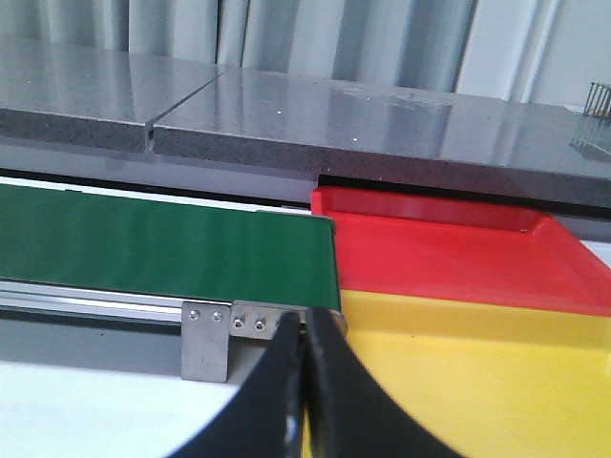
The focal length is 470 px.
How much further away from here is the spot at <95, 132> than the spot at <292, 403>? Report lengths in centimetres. 52.5
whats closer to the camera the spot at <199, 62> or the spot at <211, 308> spot at <211, 308>
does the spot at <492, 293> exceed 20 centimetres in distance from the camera Yes.
